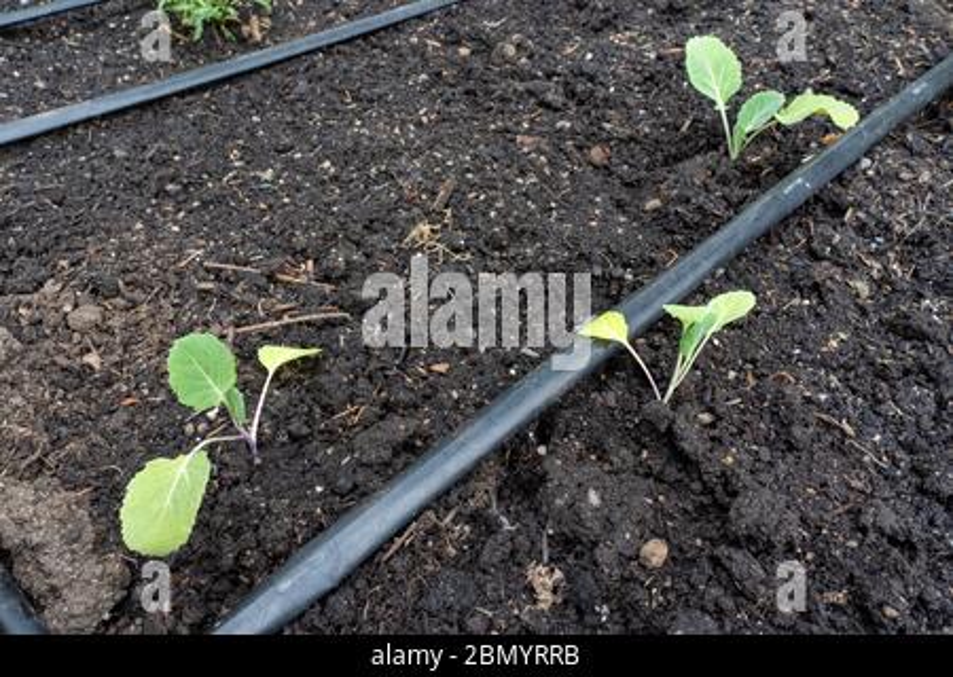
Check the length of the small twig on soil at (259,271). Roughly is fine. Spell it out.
six centimetres
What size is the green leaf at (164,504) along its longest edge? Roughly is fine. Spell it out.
four centimetres
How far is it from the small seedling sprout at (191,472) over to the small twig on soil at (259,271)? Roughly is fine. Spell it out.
fifteen centimetres
